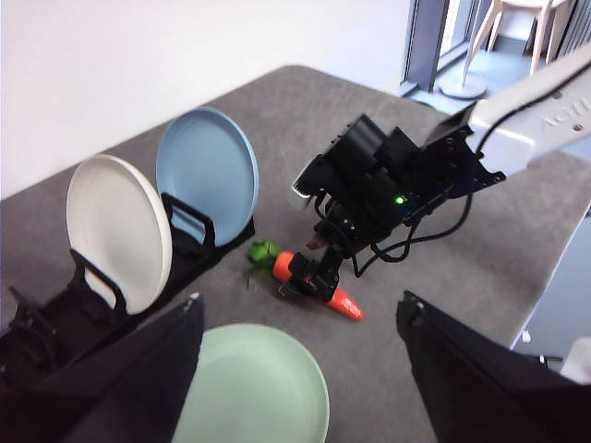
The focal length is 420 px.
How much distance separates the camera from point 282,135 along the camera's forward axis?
88.4cm

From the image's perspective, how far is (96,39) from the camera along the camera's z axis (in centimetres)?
74.7

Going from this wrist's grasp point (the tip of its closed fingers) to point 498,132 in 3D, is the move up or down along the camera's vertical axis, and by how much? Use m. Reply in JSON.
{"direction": "up", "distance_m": 0.104}

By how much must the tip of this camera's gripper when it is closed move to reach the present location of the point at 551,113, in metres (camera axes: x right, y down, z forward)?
(0.200, -0.114, 0.204)

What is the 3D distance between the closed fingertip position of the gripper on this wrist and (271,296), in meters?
0.451

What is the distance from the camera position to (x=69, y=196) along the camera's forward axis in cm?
56.3

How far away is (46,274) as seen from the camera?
2.018 ft

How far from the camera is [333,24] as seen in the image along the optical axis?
4.050ft

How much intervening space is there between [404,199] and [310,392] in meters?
0.232

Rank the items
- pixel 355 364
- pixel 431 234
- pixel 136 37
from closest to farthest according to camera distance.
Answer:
pixel 355 364
pixel 431 234
pixel 136 37

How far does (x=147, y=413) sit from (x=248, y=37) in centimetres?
105.2

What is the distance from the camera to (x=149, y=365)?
0.093m

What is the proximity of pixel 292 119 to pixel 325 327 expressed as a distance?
0.537 m

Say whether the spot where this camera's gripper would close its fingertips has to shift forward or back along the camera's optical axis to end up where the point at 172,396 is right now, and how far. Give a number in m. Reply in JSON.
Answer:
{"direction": "back", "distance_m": 0.027}

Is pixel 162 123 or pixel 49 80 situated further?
pixel 162 123

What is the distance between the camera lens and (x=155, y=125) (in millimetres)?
928

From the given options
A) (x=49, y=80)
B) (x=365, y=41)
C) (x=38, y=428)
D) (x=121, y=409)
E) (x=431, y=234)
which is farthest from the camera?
(x=365, y=41)

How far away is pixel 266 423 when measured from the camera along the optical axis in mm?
449

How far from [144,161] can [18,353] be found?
0.422m

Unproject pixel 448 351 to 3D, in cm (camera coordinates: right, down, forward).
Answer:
(3.4, 3.0, 9.8)

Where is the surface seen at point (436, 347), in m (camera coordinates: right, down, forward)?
(0.033, 0.031, 0.104)

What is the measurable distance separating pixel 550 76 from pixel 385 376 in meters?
0.348

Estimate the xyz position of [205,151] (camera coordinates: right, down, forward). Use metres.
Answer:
(-0.144, -0.105, 0.626)

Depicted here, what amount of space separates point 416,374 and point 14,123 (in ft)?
2.654

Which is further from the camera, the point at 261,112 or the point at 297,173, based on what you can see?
the point at 261,112

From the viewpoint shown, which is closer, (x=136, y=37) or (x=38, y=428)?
(x=38, y=428)

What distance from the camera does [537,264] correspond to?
608 millimetres
